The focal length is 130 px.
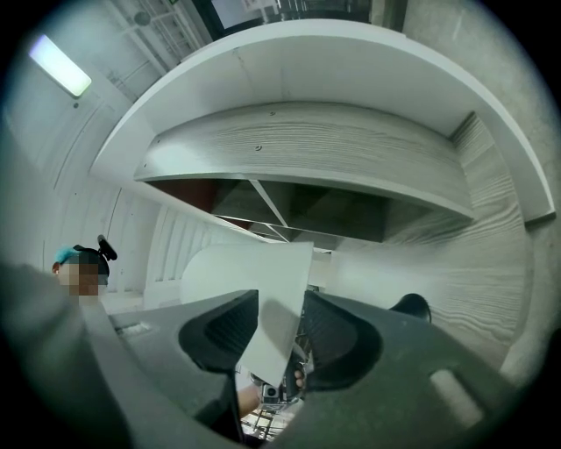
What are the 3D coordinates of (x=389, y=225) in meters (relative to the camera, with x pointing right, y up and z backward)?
(0.280, 0.000, -0.288)

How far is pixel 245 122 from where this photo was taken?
148 mm

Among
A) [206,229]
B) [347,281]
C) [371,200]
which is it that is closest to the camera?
[371,200]

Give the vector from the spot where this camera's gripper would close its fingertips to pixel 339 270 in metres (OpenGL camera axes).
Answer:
(0.331, -0.197, -0.577)

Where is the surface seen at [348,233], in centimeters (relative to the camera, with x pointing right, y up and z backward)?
(18.0, -2.1, -33.5)

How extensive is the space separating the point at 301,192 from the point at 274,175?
10.84 inches

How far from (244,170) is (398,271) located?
0.341 m

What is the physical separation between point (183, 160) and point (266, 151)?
5.25 inches

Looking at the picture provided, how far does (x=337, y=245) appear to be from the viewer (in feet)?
2.755

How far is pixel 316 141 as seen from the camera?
120 millimetres

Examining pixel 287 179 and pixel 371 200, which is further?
pixel 371 200

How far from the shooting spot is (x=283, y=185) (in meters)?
0.246

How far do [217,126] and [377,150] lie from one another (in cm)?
21.3

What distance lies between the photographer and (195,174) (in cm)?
15.0

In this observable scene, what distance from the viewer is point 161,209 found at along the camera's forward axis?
134.5cm

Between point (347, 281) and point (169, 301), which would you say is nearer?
point (347, 281)

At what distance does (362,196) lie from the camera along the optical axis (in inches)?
13.81

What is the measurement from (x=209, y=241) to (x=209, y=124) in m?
2.859

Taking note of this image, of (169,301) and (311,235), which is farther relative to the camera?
(169,301)

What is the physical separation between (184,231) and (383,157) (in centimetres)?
257.9

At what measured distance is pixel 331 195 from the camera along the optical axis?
36.7 centimetres

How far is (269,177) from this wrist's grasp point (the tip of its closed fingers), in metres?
0.103

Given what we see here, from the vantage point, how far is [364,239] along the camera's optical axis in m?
0.321

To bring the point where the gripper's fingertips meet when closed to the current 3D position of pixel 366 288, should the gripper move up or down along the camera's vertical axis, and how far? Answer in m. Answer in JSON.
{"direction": "down", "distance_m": 0.140}

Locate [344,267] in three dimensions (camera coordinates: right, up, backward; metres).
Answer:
(0.313, -0.209, -0.603)

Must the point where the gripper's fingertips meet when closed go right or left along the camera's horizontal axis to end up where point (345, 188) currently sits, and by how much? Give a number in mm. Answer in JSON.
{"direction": "right", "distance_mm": 66}

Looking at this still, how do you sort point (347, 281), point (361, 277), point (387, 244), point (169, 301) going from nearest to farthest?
1. point (387, 244)
2. point (361, 277)
3. point (347, 281)
4. point (169, 301)
